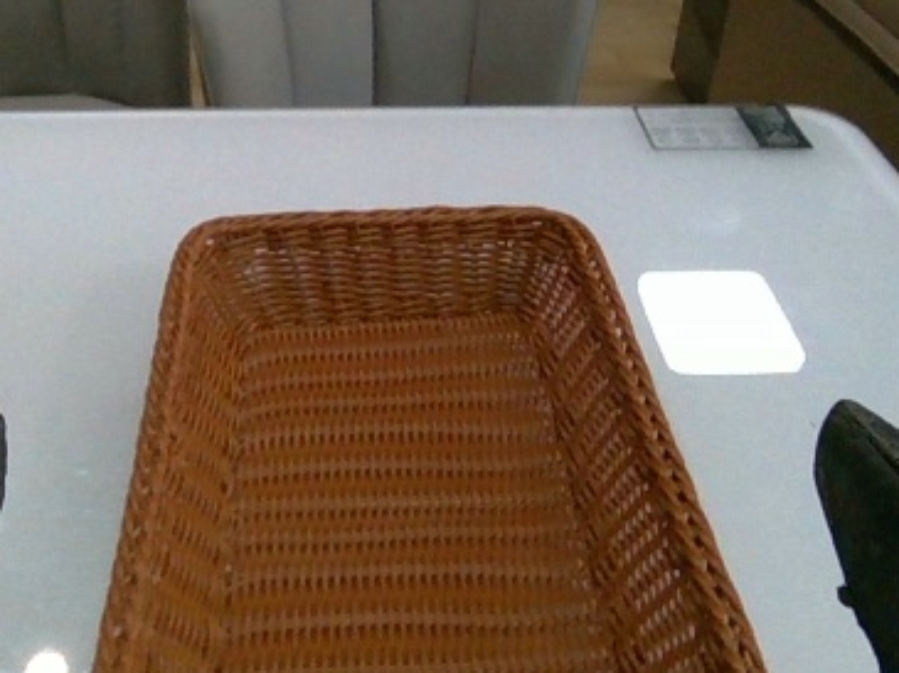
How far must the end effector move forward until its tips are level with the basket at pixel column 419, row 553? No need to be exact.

24cm

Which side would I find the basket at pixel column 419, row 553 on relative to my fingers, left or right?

right

